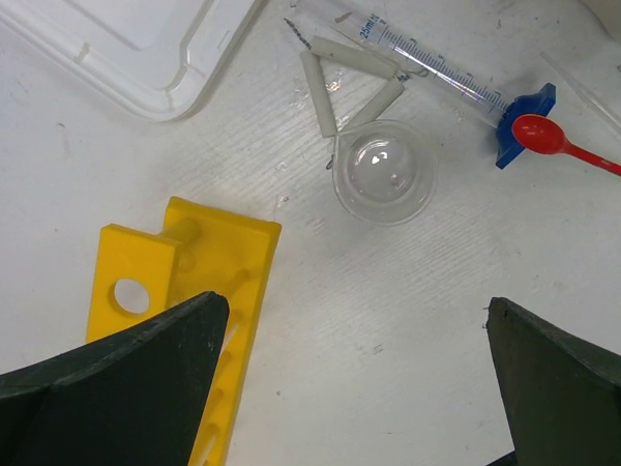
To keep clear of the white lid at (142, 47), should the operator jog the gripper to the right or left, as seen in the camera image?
right

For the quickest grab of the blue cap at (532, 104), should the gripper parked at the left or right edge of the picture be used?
right

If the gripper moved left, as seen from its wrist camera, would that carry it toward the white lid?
yes

